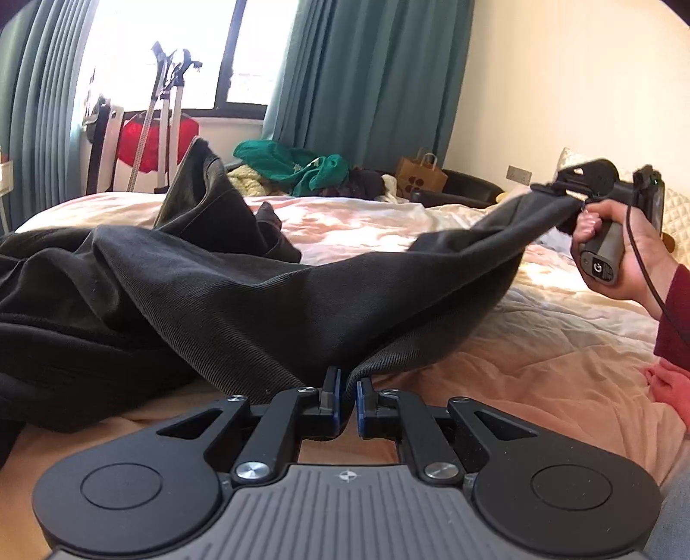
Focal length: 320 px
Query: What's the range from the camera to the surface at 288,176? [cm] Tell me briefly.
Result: Roughly 142.4 centimetres.
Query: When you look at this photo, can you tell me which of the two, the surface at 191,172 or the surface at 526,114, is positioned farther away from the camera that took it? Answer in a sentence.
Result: The surface at 526,114 is the more distant one.
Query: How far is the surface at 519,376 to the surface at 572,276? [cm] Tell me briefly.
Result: roughly 61.9 centimetres
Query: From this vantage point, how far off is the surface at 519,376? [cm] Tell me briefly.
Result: About 28.9 centimetres from the camera.
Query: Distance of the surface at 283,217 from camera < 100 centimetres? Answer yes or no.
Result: Yes.
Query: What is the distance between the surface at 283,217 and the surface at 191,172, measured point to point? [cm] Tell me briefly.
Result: Just about 25.3 centimetres.
